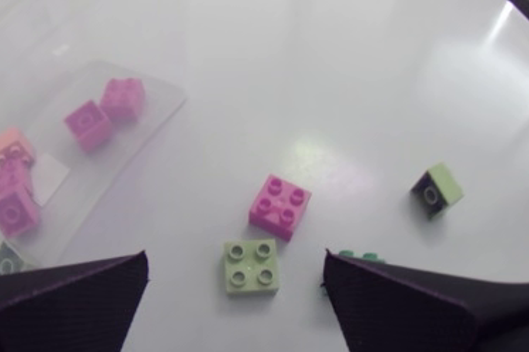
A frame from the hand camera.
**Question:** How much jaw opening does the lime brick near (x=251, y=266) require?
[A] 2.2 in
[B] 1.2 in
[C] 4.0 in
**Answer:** B

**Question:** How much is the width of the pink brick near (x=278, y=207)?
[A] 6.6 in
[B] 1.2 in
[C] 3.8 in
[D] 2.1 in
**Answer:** B

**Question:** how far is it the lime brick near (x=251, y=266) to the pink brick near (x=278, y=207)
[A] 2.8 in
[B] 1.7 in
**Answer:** B

